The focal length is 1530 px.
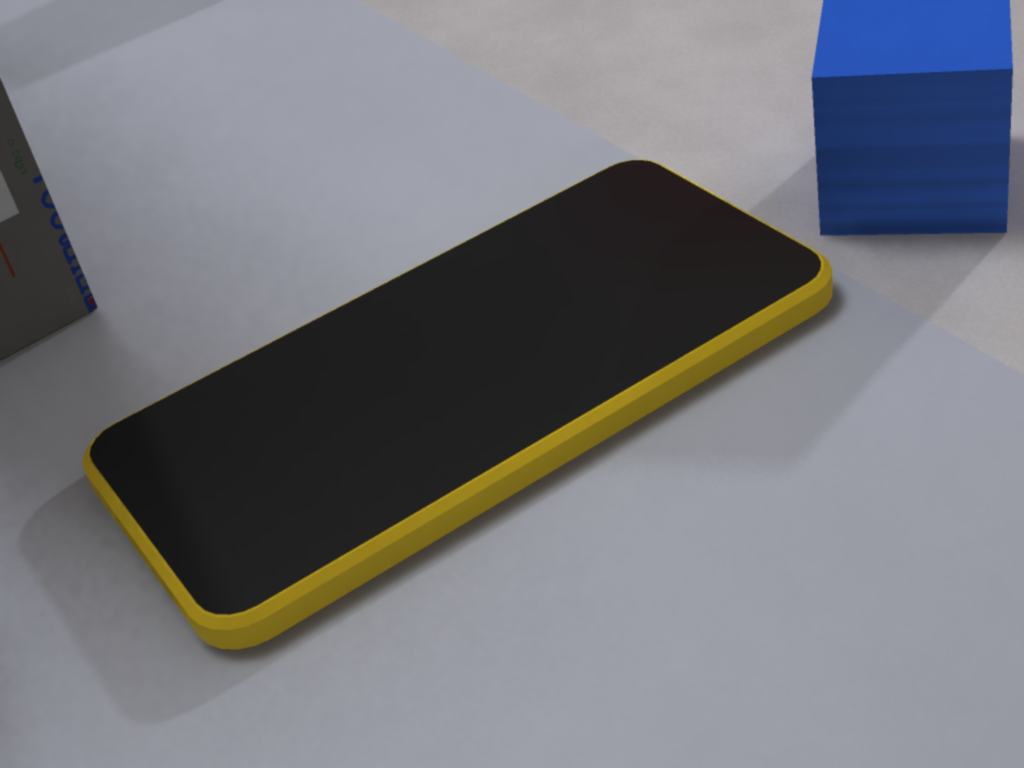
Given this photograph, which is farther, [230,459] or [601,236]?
[601,236]

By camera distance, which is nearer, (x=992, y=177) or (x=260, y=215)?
(x=992, y=177)

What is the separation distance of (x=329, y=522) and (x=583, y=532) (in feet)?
0.15

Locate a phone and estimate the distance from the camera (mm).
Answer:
(442, 394), 293 mm

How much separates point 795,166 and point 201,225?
0.14 m

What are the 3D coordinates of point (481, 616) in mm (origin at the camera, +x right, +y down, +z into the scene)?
(-5, 39, 258)

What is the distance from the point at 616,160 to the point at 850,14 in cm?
6.8

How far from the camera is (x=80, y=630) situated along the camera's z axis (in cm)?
27.2

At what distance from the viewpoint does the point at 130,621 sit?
27.2 cm

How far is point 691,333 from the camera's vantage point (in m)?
0.29

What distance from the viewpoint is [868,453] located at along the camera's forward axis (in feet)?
0.89

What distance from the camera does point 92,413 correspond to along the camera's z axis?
0.32 metres

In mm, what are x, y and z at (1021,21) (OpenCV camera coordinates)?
(128, -91, 383)

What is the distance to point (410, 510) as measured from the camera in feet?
0.88

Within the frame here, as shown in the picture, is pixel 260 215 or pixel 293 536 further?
pixel 260 215

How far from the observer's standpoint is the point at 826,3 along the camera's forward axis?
32.7 centimetres

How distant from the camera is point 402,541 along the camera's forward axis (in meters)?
0.27

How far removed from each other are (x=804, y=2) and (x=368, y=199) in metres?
0.13
